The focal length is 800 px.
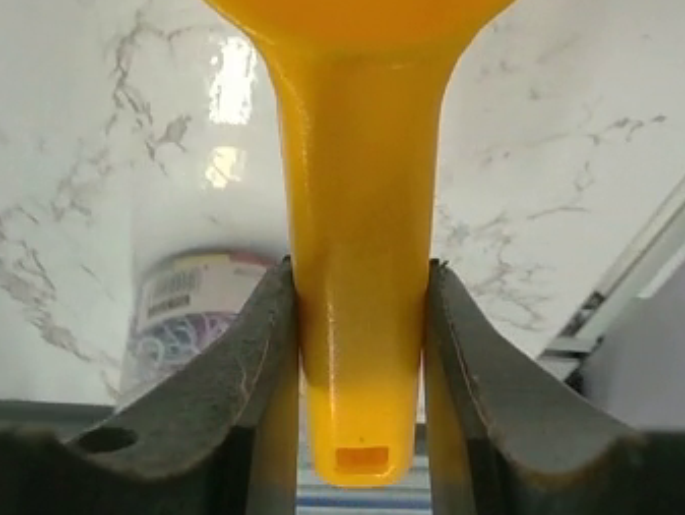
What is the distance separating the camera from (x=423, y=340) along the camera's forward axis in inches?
5.23

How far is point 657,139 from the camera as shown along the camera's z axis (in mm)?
216

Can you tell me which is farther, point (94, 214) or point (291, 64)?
point (94, 214)

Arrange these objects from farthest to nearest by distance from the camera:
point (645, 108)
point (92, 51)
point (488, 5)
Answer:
point (645, 108) > point (92, 51) > point (488, 5)

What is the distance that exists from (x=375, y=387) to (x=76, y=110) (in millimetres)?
114

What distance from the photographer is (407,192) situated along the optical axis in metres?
0.111

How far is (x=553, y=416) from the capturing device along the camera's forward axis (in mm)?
80

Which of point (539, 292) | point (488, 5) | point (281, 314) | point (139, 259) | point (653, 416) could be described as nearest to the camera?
point (488, 5)

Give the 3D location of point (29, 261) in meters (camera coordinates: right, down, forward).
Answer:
(-0.098, 0.001, 0.255)

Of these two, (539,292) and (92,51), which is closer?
(92,51)

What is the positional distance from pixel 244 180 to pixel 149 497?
0.183 meters

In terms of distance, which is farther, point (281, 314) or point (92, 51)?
point (92, 51)

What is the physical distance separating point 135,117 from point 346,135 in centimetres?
11.5

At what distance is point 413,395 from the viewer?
13.8 cm

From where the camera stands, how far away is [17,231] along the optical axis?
0.241 metres

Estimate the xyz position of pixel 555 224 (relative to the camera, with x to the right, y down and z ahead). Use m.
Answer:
(0.067, -0.010, 0.248)

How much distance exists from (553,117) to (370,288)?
4.29 inches

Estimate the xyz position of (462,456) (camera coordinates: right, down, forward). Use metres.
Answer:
(0.012, 0.019, 0.079)

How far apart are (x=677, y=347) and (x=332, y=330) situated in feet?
0.808

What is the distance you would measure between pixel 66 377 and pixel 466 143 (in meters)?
0.194

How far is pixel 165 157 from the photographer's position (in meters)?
0.216

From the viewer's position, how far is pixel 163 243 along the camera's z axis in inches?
9.81

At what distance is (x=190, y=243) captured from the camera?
24.9cm
